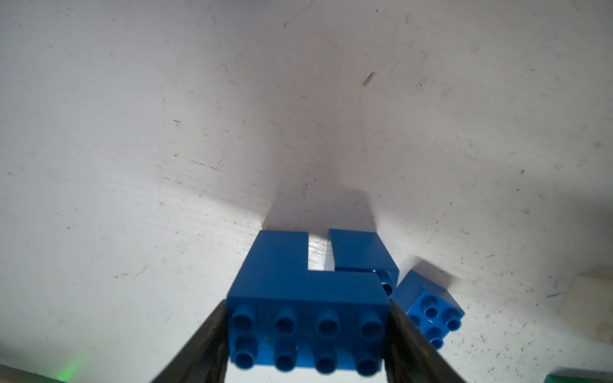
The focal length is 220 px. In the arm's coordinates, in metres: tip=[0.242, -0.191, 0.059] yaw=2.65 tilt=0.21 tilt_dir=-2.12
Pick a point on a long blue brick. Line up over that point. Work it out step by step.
Long blue brick: pixel (298, 284)
Where the gripper would land: (305, 308)
Offset right in the picture ≈ -0.002 m
Offset up in the picture ≈ 0.015 m
Picture right, in the arm's axes = (cos(yaw), sin(yaw)) = (cos(2.65), sin(2.65)) = (-0.882, 0.472)
Picture up, in the arm's axes = (-sin(yaw), cos(yaw)) = (-0.472, -0.882)
Move = offset right × picture right + offset up × picture up = -0.002 × (-0.882, 0.472) + 0.015 × (-0.472, -0.882) = (-0.005, -0.014) m
Goal = tip + move = (0.242, -0.191) + (-0.005, -0.014) = (0.237, -0.205) m
Length of the move = √((-0.005)² + (-0.014)²) = 0.015 m
Lined up before moving (within 0.02 m)? 0.015 < 0.02, so yes
